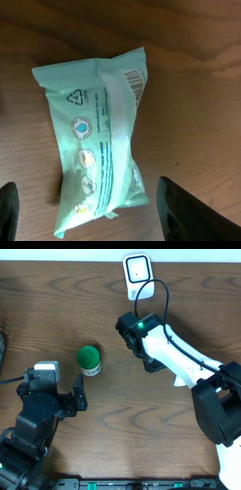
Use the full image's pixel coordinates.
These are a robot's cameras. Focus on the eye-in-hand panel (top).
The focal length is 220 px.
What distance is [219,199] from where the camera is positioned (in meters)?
0.384

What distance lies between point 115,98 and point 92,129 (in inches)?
0.91

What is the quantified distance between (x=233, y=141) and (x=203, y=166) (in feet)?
0.243

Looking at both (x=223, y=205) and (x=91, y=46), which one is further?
(x=223, y=205)

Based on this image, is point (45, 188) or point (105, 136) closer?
point (105, 136)

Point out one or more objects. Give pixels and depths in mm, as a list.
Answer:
- mint pouch [95, 135]: 128 mm

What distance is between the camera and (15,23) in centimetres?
11.0

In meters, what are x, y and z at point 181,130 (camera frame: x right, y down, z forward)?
(0.063, 0.010, 0.247)

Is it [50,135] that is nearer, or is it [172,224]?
[172,224]

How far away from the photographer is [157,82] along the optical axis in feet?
0.658

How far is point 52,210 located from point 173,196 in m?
0.117

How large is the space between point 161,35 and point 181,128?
10.4 centimetres

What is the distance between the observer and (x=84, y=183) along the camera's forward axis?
0.136m

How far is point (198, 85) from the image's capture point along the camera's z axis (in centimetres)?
24.4

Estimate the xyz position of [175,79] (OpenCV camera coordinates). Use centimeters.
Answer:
(5.0, -3.9, 21.5)

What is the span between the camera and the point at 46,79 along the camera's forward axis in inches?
4.65

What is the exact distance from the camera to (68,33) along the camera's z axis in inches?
5.20

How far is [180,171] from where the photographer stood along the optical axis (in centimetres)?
27.3
